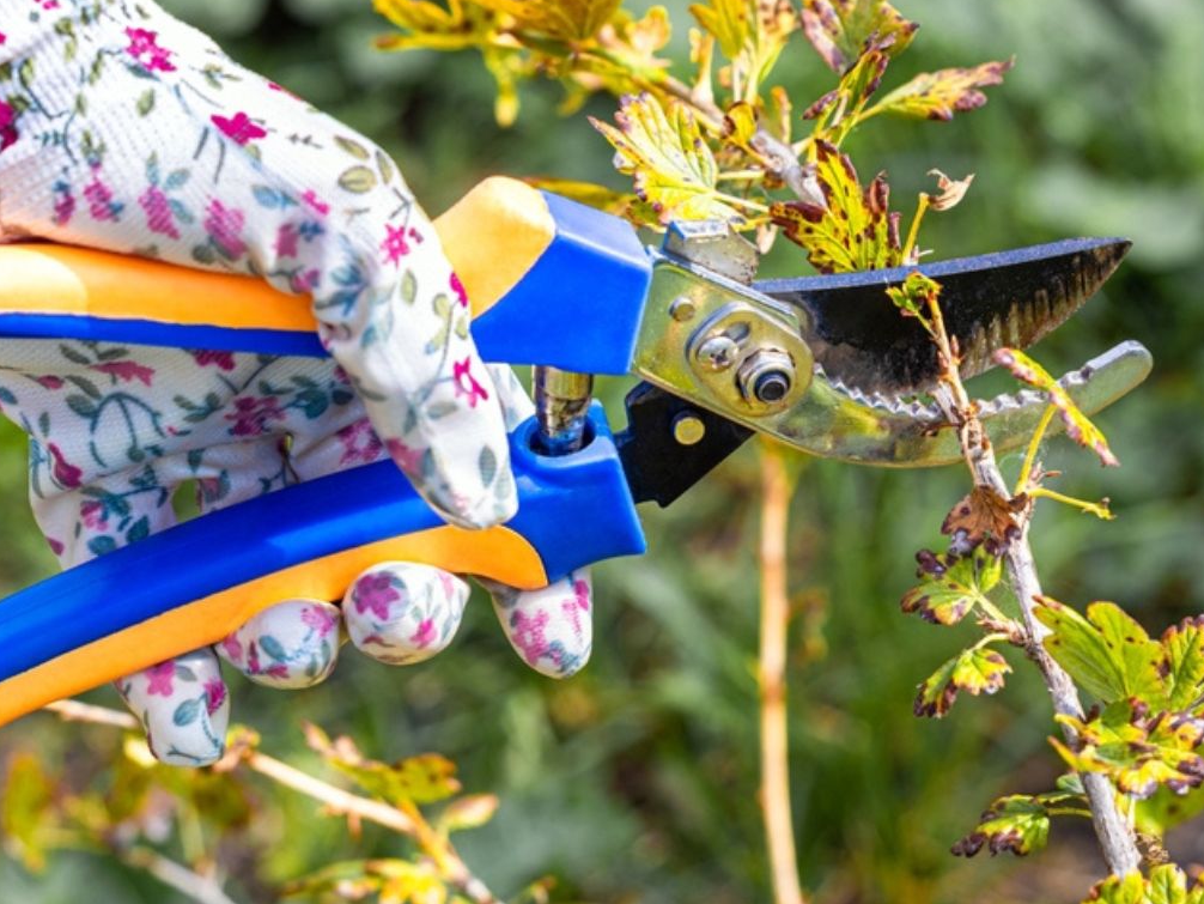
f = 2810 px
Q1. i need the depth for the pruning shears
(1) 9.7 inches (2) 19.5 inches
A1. (2)

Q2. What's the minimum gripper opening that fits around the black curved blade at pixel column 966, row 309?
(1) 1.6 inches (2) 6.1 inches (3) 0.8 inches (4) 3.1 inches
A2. (3)

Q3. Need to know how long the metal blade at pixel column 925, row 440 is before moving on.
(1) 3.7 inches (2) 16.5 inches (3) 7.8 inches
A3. (1)

